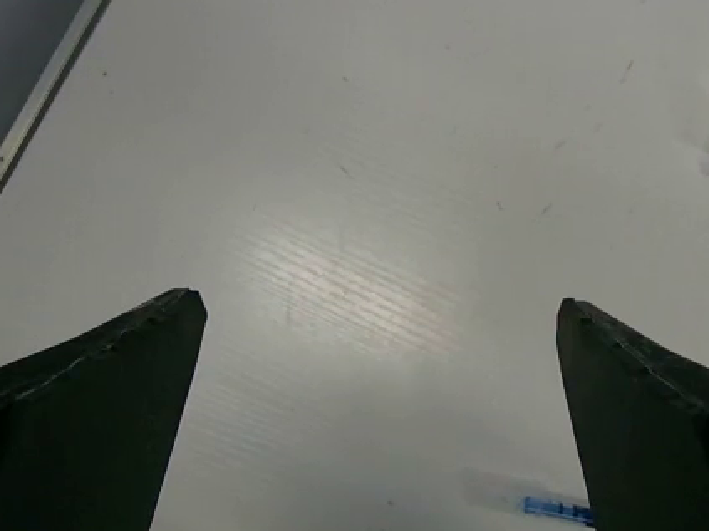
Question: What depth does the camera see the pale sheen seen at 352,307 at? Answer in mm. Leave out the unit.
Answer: 366

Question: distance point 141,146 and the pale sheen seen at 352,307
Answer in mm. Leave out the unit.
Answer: 153

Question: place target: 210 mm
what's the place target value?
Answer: 210 mm

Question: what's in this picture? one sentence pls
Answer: A scuffed pale tabletop seen between two dark gripper fingers, with part of a blue translucent object showing near the bottom right.

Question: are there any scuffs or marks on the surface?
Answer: Yes, several small dark ones.

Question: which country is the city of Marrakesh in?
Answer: Morocco

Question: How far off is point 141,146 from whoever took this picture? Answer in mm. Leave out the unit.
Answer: 384

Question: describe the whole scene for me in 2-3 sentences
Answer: The camera looks at a whitish surface with small dark marks and a soft patch of reflected light in the middle. Two dark gripper fingers come in from the lower left and lower right, and a slim blue object is partly hidden by the right one. The surface's edge cuts across the top left corner, with a grey area beyond it.

